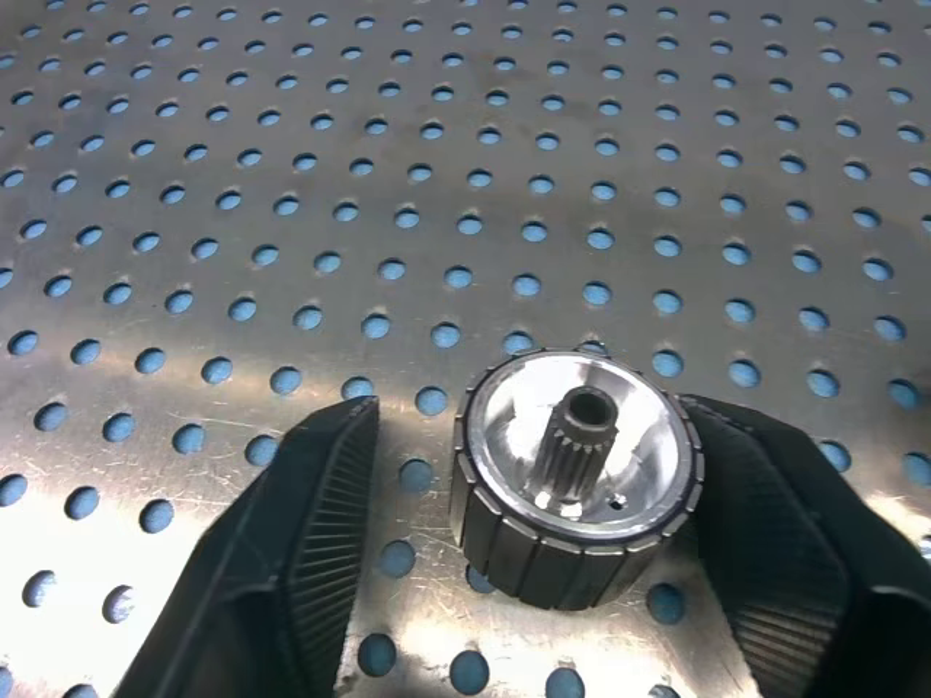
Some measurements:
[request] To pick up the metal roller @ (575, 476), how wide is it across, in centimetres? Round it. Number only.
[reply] 4
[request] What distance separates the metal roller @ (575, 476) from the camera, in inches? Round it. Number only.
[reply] 3
